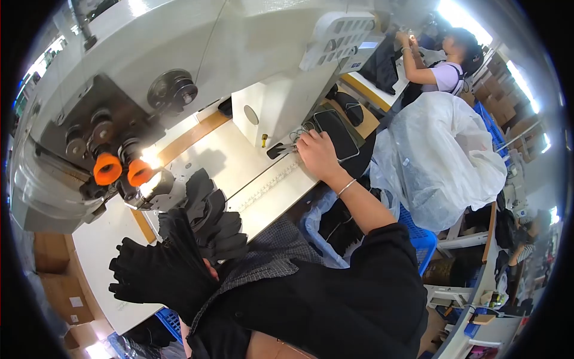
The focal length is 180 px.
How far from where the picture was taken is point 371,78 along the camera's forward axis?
63.4cm

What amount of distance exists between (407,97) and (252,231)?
3.848 feet

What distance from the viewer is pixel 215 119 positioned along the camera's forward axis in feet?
1.550

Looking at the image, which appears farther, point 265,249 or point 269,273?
point 265,249

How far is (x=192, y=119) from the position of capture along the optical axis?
457 mm

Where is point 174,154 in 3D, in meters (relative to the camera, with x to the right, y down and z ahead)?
(-0.308, -0.054, 0.427)

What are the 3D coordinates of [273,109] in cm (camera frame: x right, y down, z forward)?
(-2.6, -11.4, 30.9)

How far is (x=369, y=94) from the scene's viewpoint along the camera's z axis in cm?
69.0

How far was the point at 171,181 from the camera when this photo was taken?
28.7 cm

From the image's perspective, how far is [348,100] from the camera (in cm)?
55.5

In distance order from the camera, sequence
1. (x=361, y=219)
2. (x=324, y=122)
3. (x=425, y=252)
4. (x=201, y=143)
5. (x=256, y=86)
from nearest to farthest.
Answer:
(x=256, y=86) → (x=361, y=219) → (x=201, y=143) → (x=324, y=122) → (x=425, y=252)

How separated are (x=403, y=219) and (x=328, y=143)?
2.101ft

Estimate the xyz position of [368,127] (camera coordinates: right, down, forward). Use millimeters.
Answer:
(265, -155, 559)

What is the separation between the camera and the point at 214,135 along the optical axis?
463mm

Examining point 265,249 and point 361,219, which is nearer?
point 361,219

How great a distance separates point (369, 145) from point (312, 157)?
0.297m

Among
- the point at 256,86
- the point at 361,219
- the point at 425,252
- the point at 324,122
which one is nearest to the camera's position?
the point at 256,86

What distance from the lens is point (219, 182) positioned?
435mm

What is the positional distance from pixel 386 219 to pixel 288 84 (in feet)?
1.127

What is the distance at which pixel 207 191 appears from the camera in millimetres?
400

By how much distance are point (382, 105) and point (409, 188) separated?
1.197 feet

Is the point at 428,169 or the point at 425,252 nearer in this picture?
the point at 428,169

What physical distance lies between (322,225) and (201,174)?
1.903 ft
